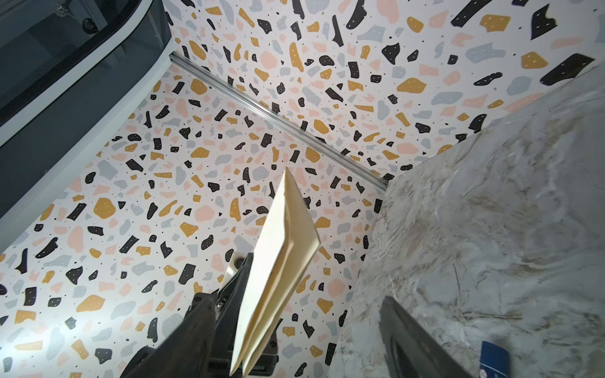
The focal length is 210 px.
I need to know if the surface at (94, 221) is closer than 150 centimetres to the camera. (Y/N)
Y.
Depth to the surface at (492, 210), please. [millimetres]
372 millimetres.
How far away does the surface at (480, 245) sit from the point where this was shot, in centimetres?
36 centimetres.
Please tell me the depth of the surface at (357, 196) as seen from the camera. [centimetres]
84 centimetres.
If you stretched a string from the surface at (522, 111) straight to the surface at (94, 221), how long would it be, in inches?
44 inches.
